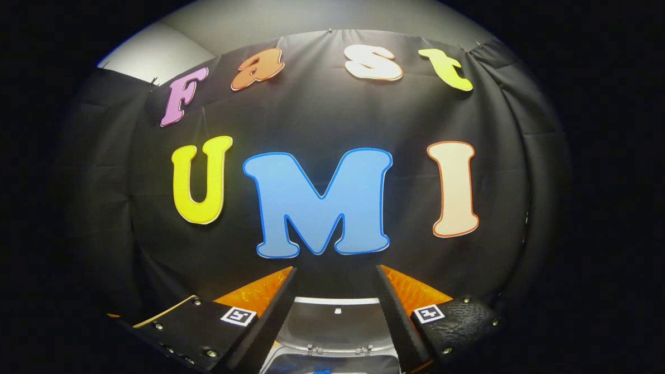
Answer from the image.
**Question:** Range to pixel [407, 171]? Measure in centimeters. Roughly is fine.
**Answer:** 40cm.

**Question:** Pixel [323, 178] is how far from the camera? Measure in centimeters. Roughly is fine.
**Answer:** Somewhere near 40cm.

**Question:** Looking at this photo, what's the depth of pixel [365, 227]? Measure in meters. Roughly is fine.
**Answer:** 0.40m from the camera.

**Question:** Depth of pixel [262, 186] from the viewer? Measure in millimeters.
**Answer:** About 388mm.

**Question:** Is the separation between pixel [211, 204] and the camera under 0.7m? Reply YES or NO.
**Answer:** YES.

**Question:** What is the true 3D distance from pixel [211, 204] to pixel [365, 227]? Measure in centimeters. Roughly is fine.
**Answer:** Best guess: 41cm.

